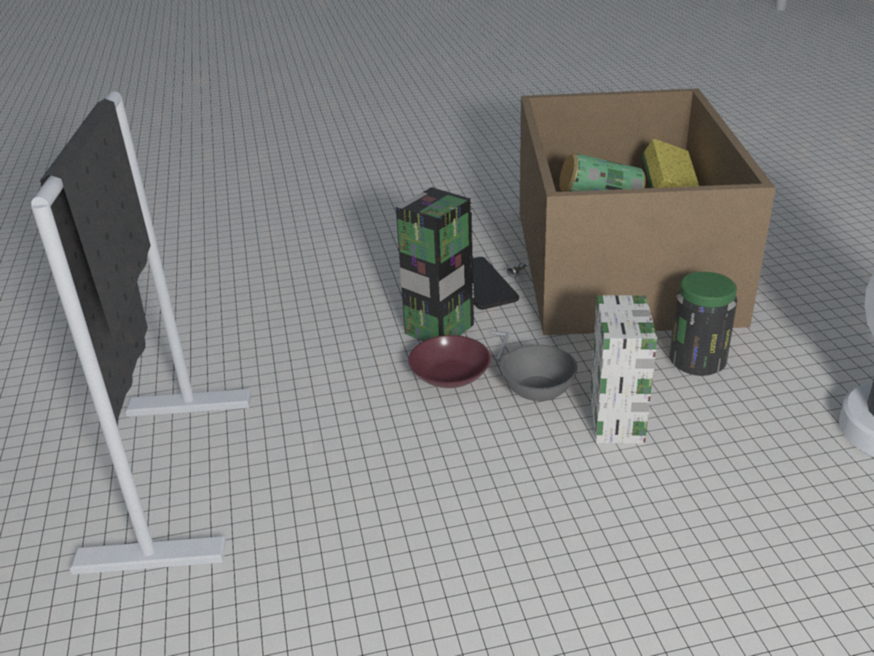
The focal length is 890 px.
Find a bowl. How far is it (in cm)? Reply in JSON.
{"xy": [449, 361], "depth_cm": 124.9}
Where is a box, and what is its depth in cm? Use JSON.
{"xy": [622, 368], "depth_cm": 103.4}
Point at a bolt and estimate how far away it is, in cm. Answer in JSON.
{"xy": [516, 270], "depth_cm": 143.1}
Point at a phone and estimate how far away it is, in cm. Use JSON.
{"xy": [490, 286], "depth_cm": 140.5}
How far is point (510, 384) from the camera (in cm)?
114.9
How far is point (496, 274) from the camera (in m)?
1.437
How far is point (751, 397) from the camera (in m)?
1.161
